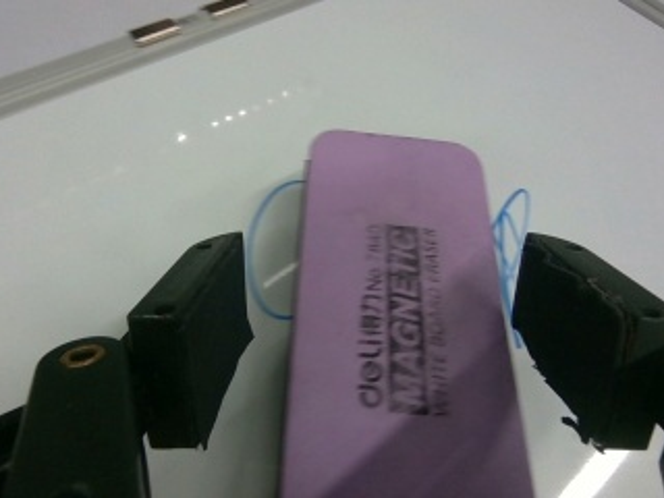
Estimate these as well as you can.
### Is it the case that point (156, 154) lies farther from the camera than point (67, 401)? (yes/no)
Yes

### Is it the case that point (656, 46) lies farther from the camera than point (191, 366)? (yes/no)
Yes

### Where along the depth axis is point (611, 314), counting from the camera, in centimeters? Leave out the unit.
7

